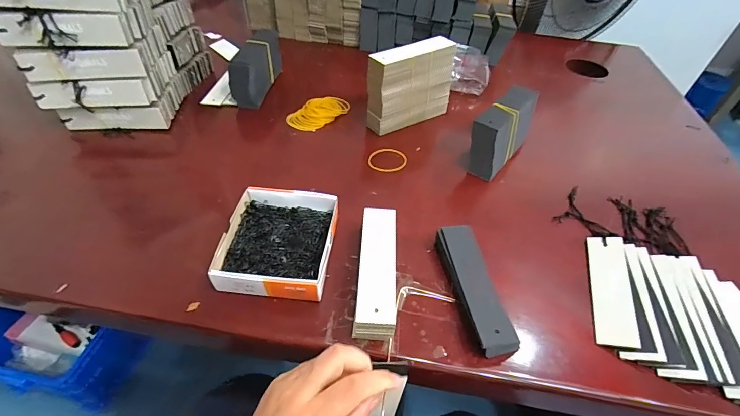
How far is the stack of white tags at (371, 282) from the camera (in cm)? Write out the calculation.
Edges: (385, 208), (373, 339)
Physical span ≈ 12.4 cm
Apparent span = √((385 - 373)² + (339 - 208)²) = 132 px
Focal length ≈ 370 px
Depth = focal length × physical span / apparent span = 370 × 12.4 / 132 = 34.8 cm
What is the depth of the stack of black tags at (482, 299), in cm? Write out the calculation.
Edges: (447, 226), (503, 355)
Physical span ≈ 13.2 cm
Apparent span = √((503 - 447)² + (355 - 226)²) = 141 px
Depth = focal length × physical span / apparent span = 370 × 13.2 / 141 = 34.6 cm
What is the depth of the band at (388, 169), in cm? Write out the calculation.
Edges: (367, 160), (407, 160)
Physical span ≈ 5.4 cm
Apparent span = 407 - 367 = 40 px
Depth = focal length × physical span / apparent span = 370 × 5.4 / 40 = 50.0 cm
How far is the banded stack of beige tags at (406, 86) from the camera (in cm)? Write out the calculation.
Edges: (367, 126), (456, 43)
Physical span ≈ 17.3 cm
Apparent span = √((456 - 367)² + (126 - 43)²) = 122 px
Depth = focal length × physical span / apparent span = 370 × 17.3 / 122 = 52.5 cm
